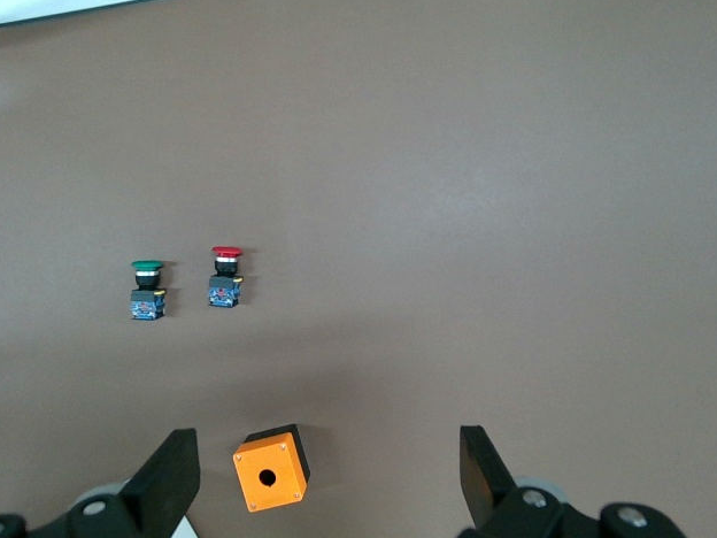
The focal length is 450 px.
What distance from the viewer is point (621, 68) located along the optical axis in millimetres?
566

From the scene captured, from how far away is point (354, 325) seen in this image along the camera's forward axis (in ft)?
1.980

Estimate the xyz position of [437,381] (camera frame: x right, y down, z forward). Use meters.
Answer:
(0.106, 0.152, 0.600)

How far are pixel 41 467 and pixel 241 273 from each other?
0.412 m

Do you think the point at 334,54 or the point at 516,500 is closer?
the point at 516,500

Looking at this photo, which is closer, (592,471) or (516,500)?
(516,500)

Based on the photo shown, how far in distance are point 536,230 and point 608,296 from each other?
5.07 inches

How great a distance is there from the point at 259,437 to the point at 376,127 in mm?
445

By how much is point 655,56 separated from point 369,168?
1.277 ft

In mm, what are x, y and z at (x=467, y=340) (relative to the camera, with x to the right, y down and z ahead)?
(145, 96, 595)

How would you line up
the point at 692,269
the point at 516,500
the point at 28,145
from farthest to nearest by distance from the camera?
the point at 28,145
the point at 692,269
the point at 516,500

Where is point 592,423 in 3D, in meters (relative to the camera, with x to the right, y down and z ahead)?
(0.313, 0.207, 0.589)

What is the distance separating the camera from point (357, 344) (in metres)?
0.604

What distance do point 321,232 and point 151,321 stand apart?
0.271 m

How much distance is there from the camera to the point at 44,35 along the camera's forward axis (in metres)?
0.611

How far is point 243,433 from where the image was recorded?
2.030ft

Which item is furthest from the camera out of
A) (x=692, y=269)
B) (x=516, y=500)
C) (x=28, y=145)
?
(x=28, y=145)

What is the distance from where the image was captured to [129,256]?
618 millimetres

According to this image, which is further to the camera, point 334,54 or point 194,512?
point 194,512

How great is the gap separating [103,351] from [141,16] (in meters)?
0.465

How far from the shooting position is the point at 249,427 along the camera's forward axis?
0.618 meters

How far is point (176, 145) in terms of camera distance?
60.7 cm

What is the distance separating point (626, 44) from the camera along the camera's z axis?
0.564 m
